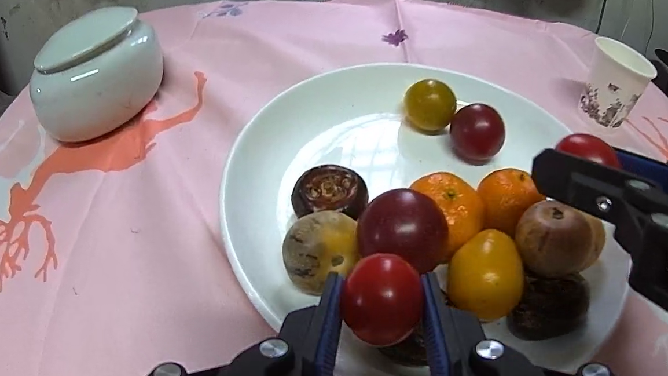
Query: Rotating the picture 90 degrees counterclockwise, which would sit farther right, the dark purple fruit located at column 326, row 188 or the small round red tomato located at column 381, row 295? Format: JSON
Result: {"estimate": "the small round red tomato"}
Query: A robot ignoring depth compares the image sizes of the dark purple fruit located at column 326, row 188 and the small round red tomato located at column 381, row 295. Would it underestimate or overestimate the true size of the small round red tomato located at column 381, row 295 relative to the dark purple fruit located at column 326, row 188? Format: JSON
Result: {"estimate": "overestimate"}
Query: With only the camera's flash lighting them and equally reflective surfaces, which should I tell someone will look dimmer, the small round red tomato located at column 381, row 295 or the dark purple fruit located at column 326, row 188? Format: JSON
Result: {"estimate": "the dark purple fruit"}
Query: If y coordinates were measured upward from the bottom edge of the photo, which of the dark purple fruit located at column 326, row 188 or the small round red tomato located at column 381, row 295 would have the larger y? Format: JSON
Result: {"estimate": "the dark purple fruit"}
